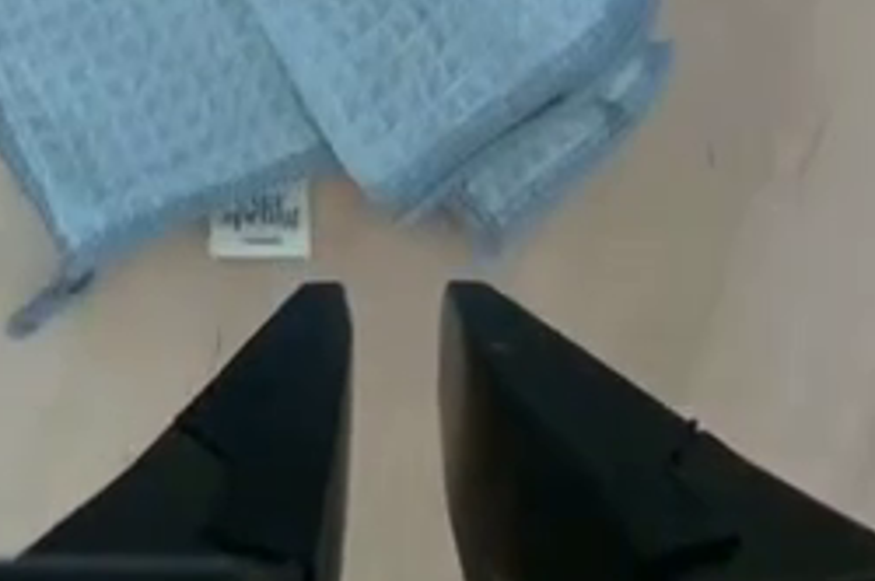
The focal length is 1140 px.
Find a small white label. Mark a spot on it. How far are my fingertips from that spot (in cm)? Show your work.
Where the fingertips would meet: pixel (392, 351), depth ~ 11.0 cm
Small white label: pixel (260, 225), depth ~ 27.9 cm
Forward = object depth - fingertip depth = 27.9 - 11.0 = 16.9 cm
Right of the fingertips ~ -1.6 cm
Down from the fingertips ~ -0.1 cm
Distance = sqrt(forward**2 + right**2 + down**2) = sqrt(16.9**2 + (-1.6)**2 + (-0.1)**2) = 17.0 cm
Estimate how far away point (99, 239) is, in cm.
27.1
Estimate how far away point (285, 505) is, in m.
0.065
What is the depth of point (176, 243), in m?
0.278
